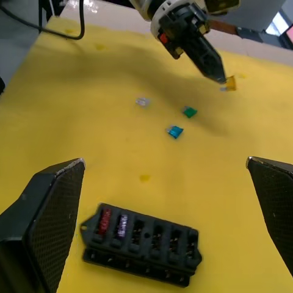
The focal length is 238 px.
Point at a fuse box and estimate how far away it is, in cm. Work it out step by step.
Pixel: (142, 245)
Opposite edges: (80, 228), (201, 260)
Apparent span = √((201 - 80)² + (260 - 228)²) = 125 px
Actual span ≈ 10.2 cm
Depth = focal length × actual span / apparent span = 238 × 10.2 / 125 = 19.4 cm
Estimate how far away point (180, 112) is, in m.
0.32
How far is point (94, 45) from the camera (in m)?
0.38
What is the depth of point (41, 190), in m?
0.07
